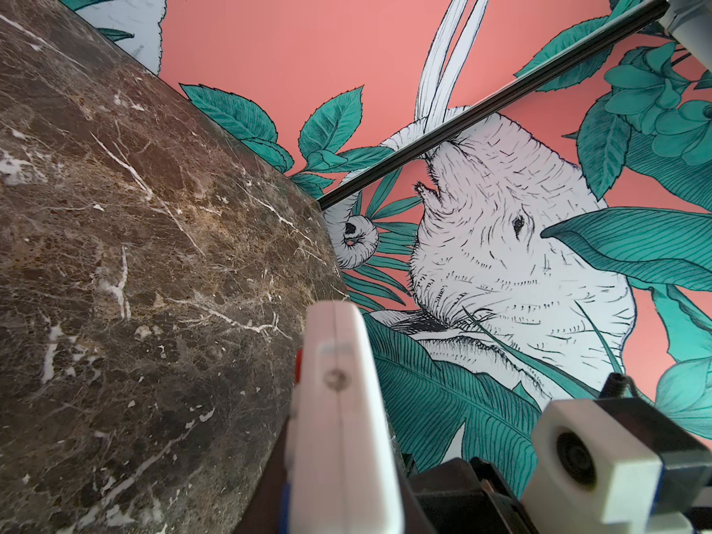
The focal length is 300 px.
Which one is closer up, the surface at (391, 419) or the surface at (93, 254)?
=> The surface at (93, 254).
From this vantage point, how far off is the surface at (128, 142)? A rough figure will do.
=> 33 centimetres.
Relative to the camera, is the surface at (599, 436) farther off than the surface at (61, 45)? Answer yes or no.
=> No.
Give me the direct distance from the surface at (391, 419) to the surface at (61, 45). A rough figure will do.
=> 93 centimetres.
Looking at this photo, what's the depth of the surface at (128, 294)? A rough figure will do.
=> 27 centimetres.
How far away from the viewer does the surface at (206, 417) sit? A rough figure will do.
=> 30 centimetres.
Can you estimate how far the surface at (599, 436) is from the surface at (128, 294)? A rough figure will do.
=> 34 centimetres.
